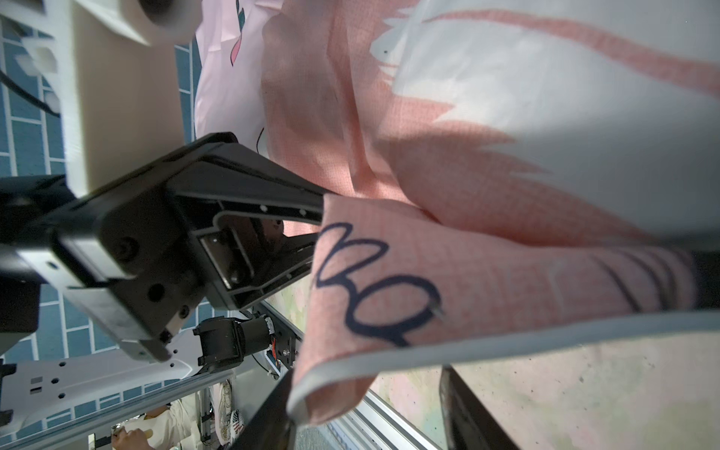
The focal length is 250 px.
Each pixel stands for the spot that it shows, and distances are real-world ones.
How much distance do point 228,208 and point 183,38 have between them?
0.180 ft

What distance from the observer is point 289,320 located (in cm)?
48.9

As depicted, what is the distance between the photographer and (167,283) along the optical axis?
0.325ft

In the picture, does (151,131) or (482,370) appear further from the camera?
(482,370)

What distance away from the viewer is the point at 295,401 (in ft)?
0.200

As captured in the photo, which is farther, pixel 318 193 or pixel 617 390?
pixel 617 390

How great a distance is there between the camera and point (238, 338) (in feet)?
1.603

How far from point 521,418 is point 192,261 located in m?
0.259

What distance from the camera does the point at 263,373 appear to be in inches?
23.05

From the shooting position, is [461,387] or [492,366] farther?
[492,366]

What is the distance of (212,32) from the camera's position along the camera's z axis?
1.260 feet

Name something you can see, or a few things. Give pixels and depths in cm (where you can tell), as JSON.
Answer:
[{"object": "salmon pillowcase", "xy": [486, 273]}, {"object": "pink pillowcase", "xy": [218, 77], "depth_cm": 37.1}]

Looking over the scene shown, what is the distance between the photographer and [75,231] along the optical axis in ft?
0.236

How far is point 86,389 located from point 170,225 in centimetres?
41.6

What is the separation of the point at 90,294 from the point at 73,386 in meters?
0.394

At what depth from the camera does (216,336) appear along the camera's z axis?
466 millimetres

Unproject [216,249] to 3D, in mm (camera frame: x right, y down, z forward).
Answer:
(-60, 8, 105)

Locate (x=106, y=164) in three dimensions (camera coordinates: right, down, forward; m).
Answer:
(-0.086, -0.021, 0.085)
